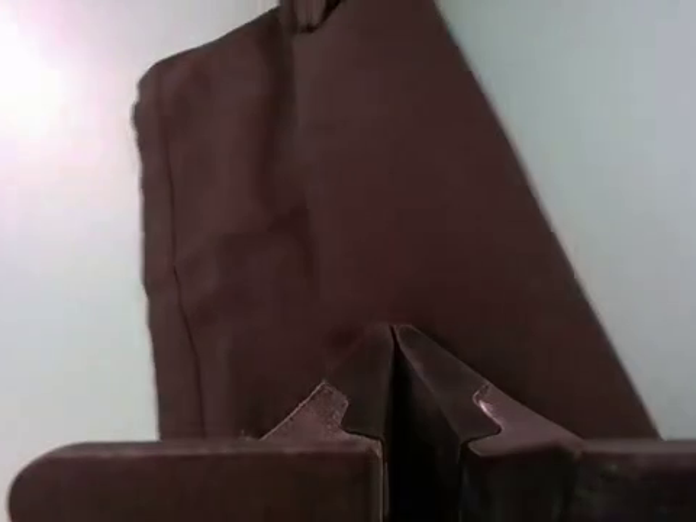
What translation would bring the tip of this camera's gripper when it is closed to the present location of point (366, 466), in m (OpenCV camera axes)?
(-0.008, -0.004, -0.074)

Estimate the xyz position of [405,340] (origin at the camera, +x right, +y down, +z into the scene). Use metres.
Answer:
(0.012, 0.016, 0.095)

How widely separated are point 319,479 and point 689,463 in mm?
28

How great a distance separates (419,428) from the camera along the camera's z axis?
0.257 feet

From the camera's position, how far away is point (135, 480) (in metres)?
0.035

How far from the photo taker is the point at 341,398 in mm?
69

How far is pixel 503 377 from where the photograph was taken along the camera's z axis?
9.9cm

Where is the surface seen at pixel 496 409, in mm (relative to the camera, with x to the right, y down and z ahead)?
(21, 21, 66)

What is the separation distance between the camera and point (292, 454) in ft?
0.115

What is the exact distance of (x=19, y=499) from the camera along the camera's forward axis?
3.6 centimetres

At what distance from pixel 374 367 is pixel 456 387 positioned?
0.048 ft

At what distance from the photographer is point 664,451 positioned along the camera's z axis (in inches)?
1.39

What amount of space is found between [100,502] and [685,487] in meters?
0.045

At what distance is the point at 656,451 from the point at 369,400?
0.040 meters

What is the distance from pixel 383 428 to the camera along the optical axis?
63mm

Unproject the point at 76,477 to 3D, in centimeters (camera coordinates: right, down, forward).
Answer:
(-2.1, 1.7, 3.5)

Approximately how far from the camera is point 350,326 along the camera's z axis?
117 mm

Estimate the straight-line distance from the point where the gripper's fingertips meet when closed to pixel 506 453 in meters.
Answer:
0.062

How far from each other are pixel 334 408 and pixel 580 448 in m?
0.037

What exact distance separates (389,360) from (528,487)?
0.044 m
